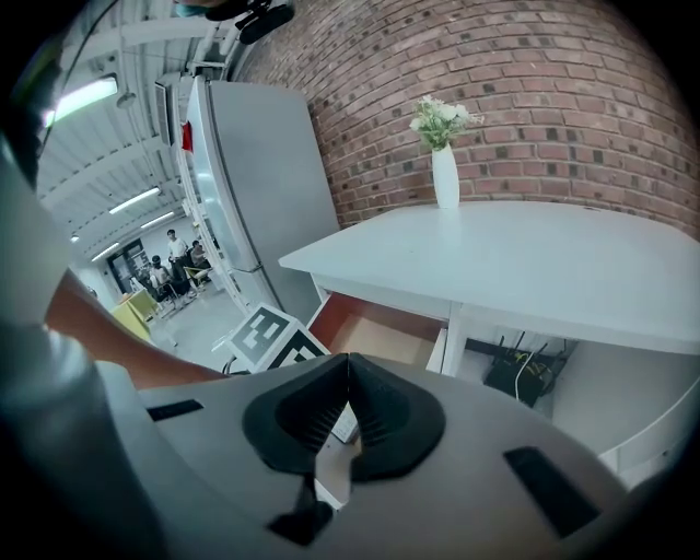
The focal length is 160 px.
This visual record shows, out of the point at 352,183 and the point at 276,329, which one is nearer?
the point at 276,329

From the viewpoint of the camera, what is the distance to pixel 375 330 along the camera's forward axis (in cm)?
40.5

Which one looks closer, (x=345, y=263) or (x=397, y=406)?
(x=397, y=406)

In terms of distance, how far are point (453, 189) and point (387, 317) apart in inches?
16.62

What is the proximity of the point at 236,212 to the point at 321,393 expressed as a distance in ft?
2.192

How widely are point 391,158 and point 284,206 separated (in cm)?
51.1

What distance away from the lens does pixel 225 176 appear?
1.516 feet

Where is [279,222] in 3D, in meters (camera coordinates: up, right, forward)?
(0.229, -0.304, 0.659)

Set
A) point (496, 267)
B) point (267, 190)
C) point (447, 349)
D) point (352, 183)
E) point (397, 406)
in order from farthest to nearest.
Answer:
point (352, 183) → point (267, 190) → point (447, 349) → point (496, 267) → point (397, 406)

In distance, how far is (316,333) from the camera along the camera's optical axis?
15.91 inches

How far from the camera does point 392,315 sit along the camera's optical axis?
1.125 ft

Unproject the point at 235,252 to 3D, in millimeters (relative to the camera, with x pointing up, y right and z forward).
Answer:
(100, -479, 610)

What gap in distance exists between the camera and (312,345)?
16.2 cm

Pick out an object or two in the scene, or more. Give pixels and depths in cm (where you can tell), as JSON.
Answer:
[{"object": "brick wall", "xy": [569, 97]}, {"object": "grey fridge", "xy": [256, 186], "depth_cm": 55.8}]

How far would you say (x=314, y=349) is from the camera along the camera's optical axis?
0.536 ft

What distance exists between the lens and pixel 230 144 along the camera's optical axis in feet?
1.447

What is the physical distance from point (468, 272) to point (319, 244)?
328 mm

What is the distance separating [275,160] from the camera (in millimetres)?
593
